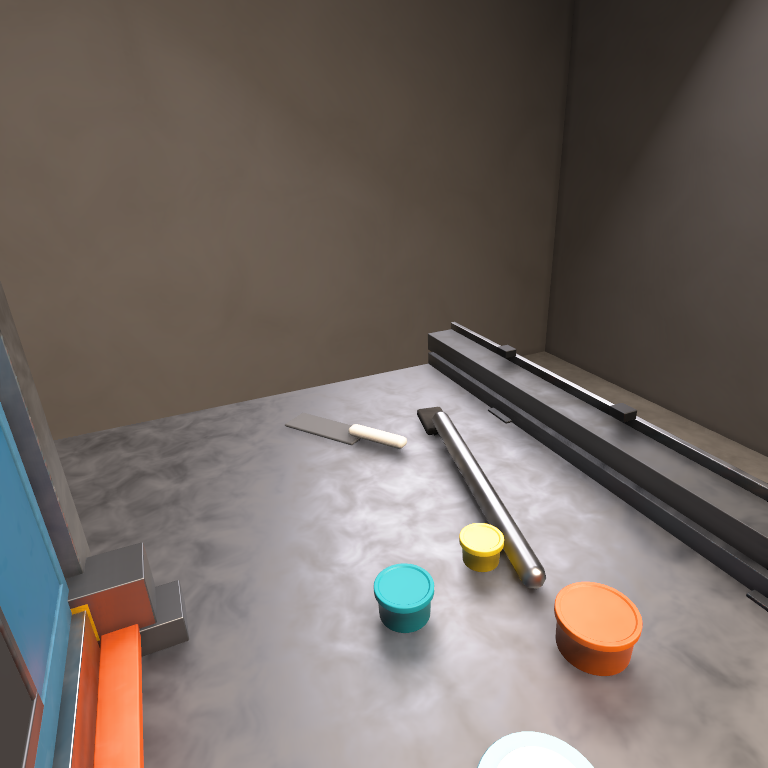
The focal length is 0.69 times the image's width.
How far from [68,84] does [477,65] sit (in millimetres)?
1847

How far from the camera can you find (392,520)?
872mm

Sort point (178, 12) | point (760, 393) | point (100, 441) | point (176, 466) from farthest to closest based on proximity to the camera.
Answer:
point (760, 393), point (178, 12), point (100, 441), point (176, 466)

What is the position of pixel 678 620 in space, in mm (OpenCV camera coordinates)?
(365, 293, 672)

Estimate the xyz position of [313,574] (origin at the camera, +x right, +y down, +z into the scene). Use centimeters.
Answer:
(-10.0, 27.0, 77.0)

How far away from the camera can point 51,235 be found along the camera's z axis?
88.79 inches

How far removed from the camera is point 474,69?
271.0 cm

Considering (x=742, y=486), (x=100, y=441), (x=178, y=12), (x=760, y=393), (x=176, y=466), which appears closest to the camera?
(x=742, y=486)

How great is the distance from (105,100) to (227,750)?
7.886 ft

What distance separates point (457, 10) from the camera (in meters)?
2.576

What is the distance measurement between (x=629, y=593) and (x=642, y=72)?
8.645 ft

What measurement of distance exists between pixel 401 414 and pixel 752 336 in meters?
1.869

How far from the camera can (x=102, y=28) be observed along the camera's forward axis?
208.1cm

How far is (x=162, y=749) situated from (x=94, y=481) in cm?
58.9

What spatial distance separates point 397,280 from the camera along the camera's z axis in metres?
2.959

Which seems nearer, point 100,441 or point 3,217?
point 100,441

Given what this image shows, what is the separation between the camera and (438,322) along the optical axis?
3.161 meters

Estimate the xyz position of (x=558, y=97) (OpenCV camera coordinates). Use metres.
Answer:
(0.949, -1.558, 2.948)

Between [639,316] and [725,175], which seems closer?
[725,175]

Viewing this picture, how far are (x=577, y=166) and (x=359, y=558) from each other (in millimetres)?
2856

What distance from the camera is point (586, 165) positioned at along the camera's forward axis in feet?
9.612

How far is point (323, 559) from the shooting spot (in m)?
0.797

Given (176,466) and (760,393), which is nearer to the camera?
(176,466)
